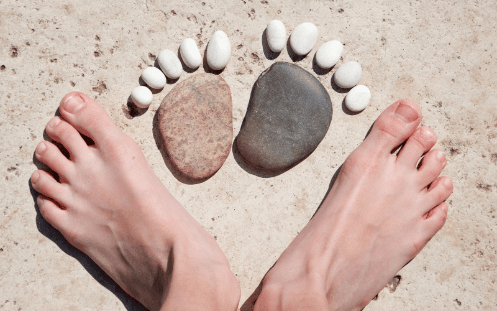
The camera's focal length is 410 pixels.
> Work out how far the gray oval stone near (284, 118) is from the large white pebble near (218, 50). No need to be exact.
Estimated: 3 in.
> Work out how far the reddish brown stone near (197, 124) is from the point at (404, 176). No need to be exact.
Estimated: 8 in.
> Work out how far the point at (118, 131) is from the point at (283, 127). No need to be exact.
Estimated: 6 in.
> What's the z-distance of the reddish brown stone near (197, 124) from the camera? No need to be exact.
About 14 in.
> What is the distance between the camera and the gray oval stone near (284, 118)? No need to be exact.
Somewhere near 14 in.
> I'm checking: the large white pebble near (218, 50) further than 7 in from the camera?
yep
> What's the camera's distance to the point at (338, 84)? No need to be exact.
That's 15 in.
